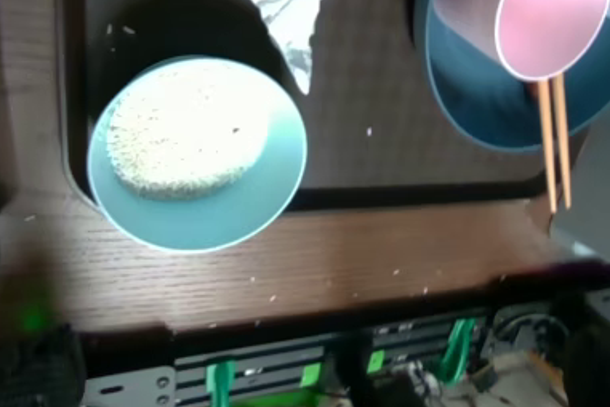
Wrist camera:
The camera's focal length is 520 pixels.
Input: Robot, how far are your fingertips from the blue plate located at (x=487, y=104)?
Options: 87 mm | 331 mm | 170 mm
Output: 331 mm
Input: How far ahead of the fingertips is the white-blue bowl located at (x=202, y=225), measured along the gripper's pointing direction?
Options: 130 mm | 322 mm | 204 mm
Output: 204 mm
Input: Would the gripper still be short of the brown tray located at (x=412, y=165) after advancing 100 mm in the direction it points?
Options: Yes | No
Output: Yes
Input: Lateral offset, tool tip to the brown tray?
Options: right 70 mm | left 70 mm
Output: right 70 mm
